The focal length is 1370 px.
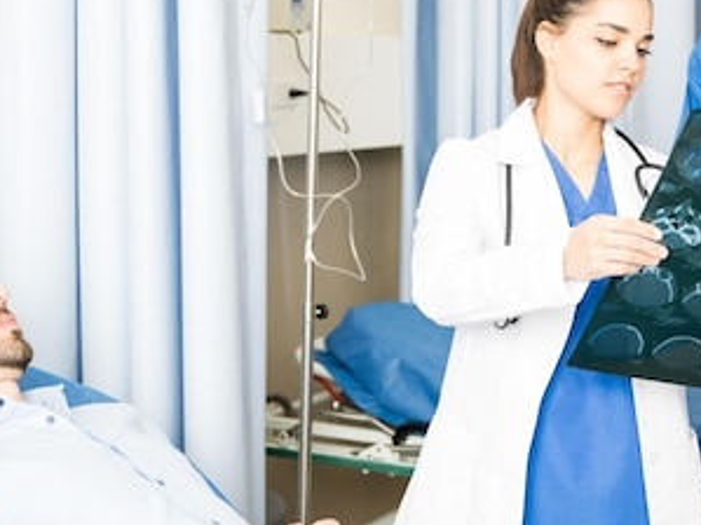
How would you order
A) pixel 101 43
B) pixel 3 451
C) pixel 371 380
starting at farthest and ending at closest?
pixel 371 380, pixel 101 43, pixel 3 451

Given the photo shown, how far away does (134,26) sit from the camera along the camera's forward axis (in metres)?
2.04

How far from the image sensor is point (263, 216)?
86.0 inches

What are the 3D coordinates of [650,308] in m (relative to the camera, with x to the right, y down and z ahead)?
(0.37, 0.06, 1.66)

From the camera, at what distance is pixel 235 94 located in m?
2.08

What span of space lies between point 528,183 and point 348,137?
4.42ft

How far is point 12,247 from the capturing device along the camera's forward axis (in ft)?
7.09

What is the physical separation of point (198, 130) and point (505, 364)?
0.57 meters

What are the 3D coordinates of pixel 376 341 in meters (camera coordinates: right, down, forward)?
(0.06, 0.17, 2.90)

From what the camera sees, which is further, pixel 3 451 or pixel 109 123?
pixel 109 123

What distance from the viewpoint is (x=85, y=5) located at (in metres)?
2.07

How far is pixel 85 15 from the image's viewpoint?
207 centimetres

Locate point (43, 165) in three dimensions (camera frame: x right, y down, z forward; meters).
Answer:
(-0.47, -0.15, 2.13)

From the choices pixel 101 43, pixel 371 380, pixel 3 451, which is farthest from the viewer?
pixel 371 380

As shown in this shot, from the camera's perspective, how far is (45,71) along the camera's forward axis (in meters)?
2.11

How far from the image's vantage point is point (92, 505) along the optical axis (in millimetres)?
1652

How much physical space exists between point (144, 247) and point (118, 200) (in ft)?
0.30

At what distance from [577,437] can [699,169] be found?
455 mm

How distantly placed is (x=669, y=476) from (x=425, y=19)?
66.2 inches

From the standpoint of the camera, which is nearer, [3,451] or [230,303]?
[3,451]

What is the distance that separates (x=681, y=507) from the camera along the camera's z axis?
181 cm

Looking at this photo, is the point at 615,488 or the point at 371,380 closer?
the point at 615,488

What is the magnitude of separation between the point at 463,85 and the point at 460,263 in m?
1.37
